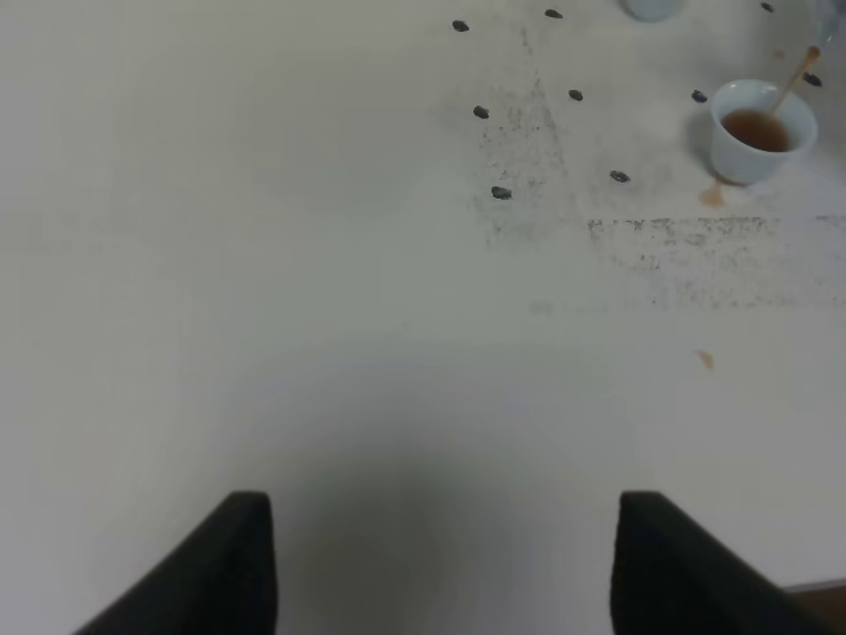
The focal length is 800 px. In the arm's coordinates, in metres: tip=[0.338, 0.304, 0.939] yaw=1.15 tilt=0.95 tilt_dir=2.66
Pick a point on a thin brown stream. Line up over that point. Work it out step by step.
Thin brown stream: at (796, 78)
Where the gripper would land: below the image
Offset right in the image ≈ 0.217 m
Offset up in the image ≈ 0.310 m
Image right, in the arm's axes = (cos(yaw), sin(yaw)) = (cos(1.15), sin(1.15)) = (0.408, 0.913)
Image up, in the arm's axes = (-sin(yaw), cos(yaw)) = (-0.913, 0.408)
Move = offset right × image right + offset up × image up = 0.217 × (0.408, 0.913) + 0.310 × (-0.913, 0.408) = (-0.194, 0.325) m
Target = tip + move = (0.338, 0.304) + (-0.194, 0.325) = (0.144, 0.629) m
Distance to move = √((-0.194)² + 0.325²) = 0.378 m
Lined up to begin with (within 0.02 m)? 0.378 ≥ 0.02, so no
